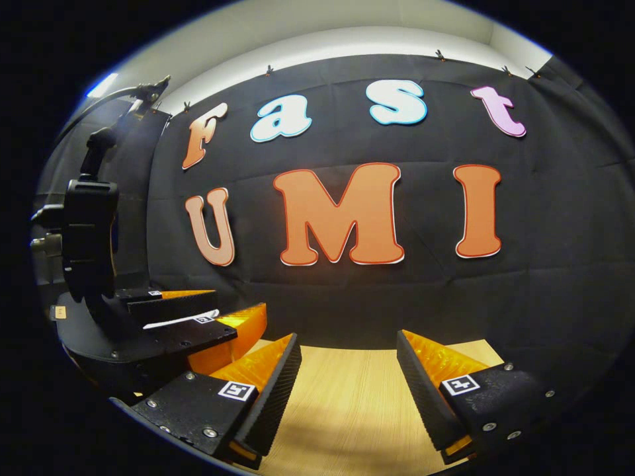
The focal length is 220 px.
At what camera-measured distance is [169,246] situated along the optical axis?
875 mm

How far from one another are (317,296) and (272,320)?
23.8cm

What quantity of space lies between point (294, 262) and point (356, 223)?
0.241m

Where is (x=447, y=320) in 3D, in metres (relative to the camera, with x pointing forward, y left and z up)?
(0.557, -0.427, -0.316)

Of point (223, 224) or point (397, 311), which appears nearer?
point (397, 311)

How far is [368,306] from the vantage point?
62.7 cm

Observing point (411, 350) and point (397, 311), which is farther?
point (397, 311)

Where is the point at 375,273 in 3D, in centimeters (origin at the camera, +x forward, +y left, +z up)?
(60.7, -17.2, -12.1)

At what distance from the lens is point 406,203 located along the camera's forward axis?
1.842ft

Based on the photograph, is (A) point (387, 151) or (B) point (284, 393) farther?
(A) point (387, 151)

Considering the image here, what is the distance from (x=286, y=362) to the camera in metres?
0.108

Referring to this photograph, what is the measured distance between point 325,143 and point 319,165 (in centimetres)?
9.3

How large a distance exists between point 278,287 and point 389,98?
85.3 cm

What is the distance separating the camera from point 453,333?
554 mm

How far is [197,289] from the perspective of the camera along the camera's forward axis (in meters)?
0.840

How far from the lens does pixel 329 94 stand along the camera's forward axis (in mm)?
615

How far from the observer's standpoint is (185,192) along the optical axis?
81.8cm

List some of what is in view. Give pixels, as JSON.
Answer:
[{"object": "desktop", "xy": [346, 410]}]
